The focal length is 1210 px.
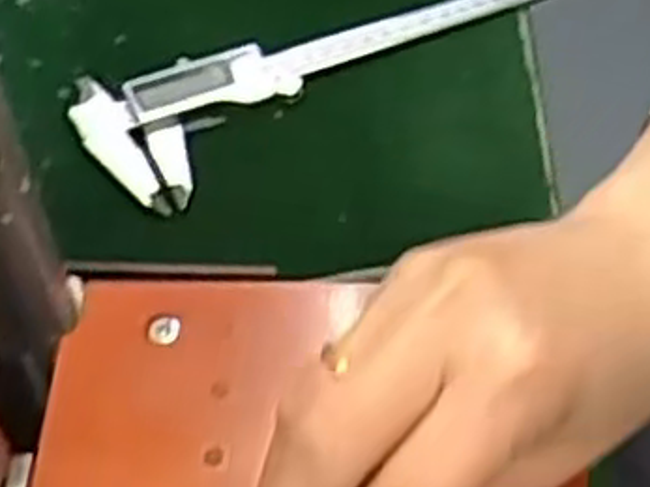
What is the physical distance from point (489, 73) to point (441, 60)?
0.079ft

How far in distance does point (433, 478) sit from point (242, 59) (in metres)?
0.321

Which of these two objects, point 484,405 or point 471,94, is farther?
point 471,94

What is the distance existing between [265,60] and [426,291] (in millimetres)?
297

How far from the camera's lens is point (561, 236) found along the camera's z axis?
0.302 m

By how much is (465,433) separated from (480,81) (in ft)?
1.100

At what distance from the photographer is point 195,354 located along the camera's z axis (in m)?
0.334

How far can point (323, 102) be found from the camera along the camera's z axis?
1.779 feet

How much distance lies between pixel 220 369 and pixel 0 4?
32.0 cm

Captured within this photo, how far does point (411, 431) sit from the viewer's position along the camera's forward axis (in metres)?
0.257

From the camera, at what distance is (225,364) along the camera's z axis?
33.0 cm

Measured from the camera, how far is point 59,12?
0.584 metres

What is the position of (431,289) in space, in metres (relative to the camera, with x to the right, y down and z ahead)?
(0.023, 0.010, 0.264)

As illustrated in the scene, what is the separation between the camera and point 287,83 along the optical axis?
0.539 metres

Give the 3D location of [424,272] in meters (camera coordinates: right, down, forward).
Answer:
(0.022, 0.007, 0.271)

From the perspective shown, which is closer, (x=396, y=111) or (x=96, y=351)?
(x=96, y=351)

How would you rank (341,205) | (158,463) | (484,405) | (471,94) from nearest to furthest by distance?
(484,405) → (158,463) → (341,205) → (471,94)

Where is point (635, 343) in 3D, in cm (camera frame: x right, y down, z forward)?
(7.3, 2.4, 27.7)

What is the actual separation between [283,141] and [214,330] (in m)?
0.196

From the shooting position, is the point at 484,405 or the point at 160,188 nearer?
the point at 484,405

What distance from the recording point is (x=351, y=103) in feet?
1.787

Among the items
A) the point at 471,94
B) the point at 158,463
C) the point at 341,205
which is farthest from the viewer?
the point at 471,94

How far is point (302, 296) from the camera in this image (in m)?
0.340
